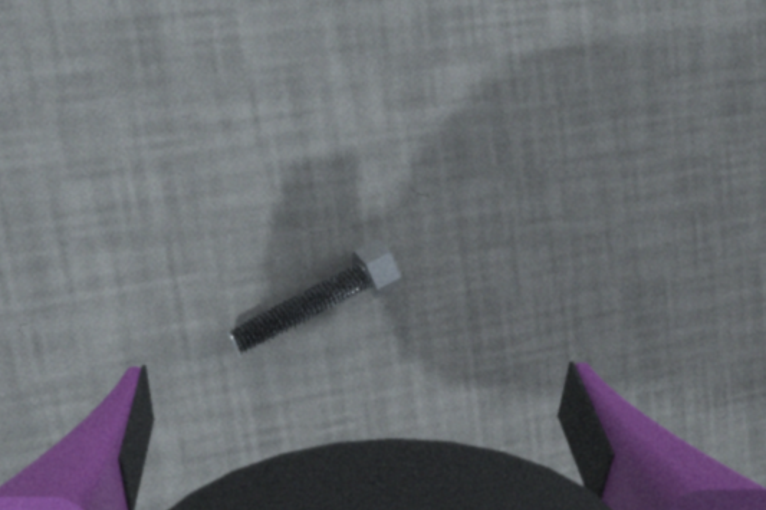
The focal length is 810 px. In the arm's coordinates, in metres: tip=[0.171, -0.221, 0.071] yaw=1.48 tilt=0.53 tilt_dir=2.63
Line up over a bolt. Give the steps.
Bolt: pixel (322, 296)
Where the gripper would land: (288, 341)
Error right in the image: about 0.007 m
Error up in the image: about 0.013 m
Image right, in the arm's axes = (cos(yaw), sin(yaw)) = (cos(1.48), sin(1.48)) = (0.091, 0.996)
Image up, in the arm's axes = (-sin(yaw), cos(yaw)) = (-0.996, 0.091)
Move = error right * image right + error up * image up = 0.007 * (0.091, 0.996) + 0.013 * (-0.996, 0.091) = (-0.012, 0.008) m
Goal = tip + move = (0.171, -0.221) + (-0.012, 0.008) = (0.159, -0.213) m
Distance to move = sqrt((-0.012)^2 + 0.008^2) = 0.014 m
Lined up before moving (within 0.02 m)? 0.014 < 0.02, so yes
